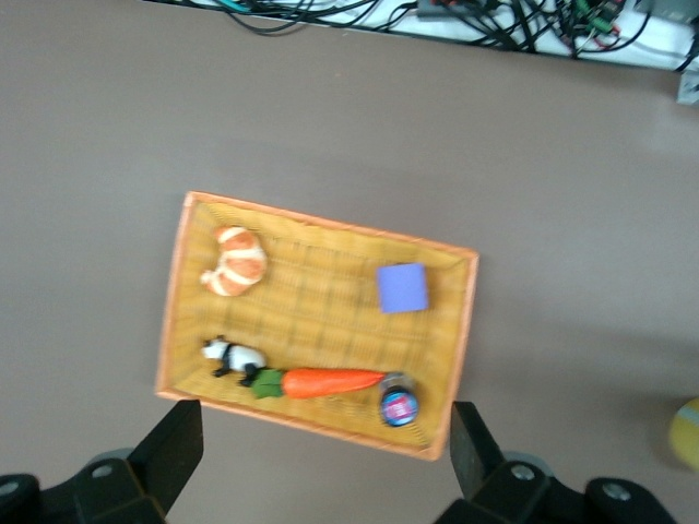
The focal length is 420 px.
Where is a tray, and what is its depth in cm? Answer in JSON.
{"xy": [176, 294], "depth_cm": 57.2}
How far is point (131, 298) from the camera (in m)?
0.635
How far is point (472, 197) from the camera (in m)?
0.609
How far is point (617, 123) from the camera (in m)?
0.598
